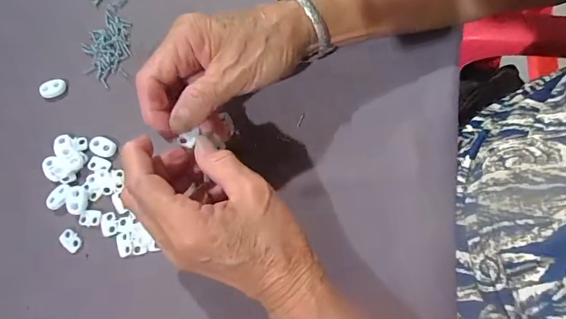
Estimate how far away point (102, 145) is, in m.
0.306
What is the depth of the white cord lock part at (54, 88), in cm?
33.0
